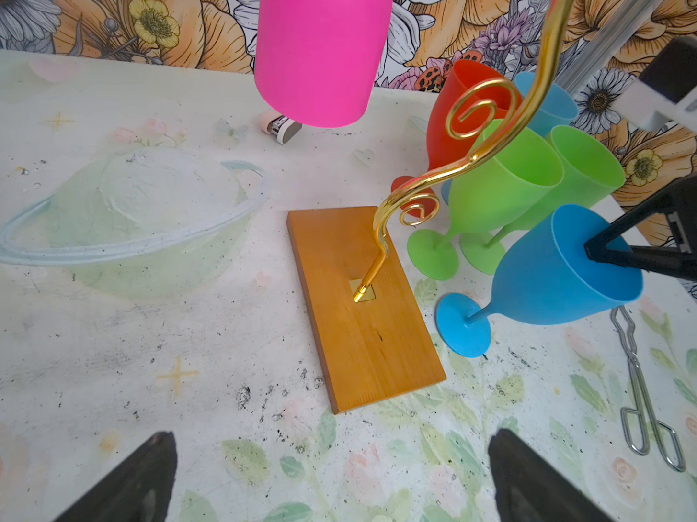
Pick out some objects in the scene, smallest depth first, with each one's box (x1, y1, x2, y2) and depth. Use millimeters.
green plastic goblet: [408, 128, 563, 280]; 302 mm
gold stand wooden base: [288, 207, 446, 413]; 325 mm
green plastic goblet: [460, 125, 625, 275]; 355 mm
metal scissor tongs: [610, 306, 686, 472]; 408 mm

